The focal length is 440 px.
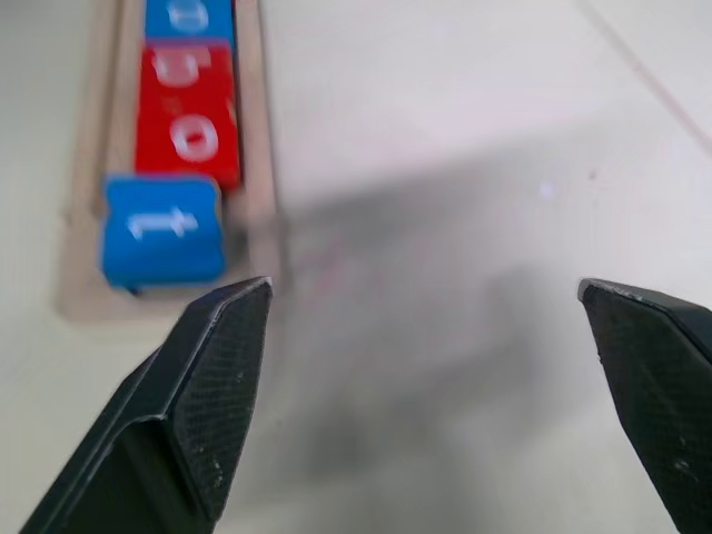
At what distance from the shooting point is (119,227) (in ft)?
0.364

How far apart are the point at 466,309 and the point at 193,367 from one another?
8.9 cm

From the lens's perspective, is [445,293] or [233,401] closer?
[233,401]

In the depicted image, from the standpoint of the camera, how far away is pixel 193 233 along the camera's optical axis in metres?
0.114

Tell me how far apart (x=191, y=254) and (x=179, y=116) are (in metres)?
0.048

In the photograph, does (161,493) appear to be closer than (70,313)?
Yes

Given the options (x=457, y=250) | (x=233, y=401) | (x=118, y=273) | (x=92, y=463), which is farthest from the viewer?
(x=457, y=250)

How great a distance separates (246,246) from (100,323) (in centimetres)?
4.3

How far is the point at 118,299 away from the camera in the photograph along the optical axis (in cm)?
11.7

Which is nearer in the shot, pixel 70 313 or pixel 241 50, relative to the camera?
pixel 70 313

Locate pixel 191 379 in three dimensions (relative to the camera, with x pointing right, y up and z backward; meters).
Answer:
(-0.023, -0.016, -0.062)

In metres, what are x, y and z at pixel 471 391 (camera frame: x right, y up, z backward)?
(0.034, -0.035, -0.122)

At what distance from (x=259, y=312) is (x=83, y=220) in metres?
0.068

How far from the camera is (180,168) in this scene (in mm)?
125

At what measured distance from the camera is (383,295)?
0.131 meters

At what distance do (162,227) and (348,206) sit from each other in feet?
0.184

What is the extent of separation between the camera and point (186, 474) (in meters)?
0.060

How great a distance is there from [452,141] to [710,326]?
10.8cm

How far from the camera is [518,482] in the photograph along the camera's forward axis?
11.3 cm

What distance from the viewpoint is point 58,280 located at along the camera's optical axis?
0.117 metres

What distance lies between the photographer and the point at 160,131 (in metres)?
0.129

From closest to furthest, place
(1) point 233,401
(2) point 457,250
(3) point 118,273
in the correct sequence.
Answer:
(1) point 233,401
(3) point 118,273
(2) point 457,250

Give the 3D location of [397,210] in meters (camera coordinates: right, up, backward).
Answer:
(0.015, 0.018, -0.144)
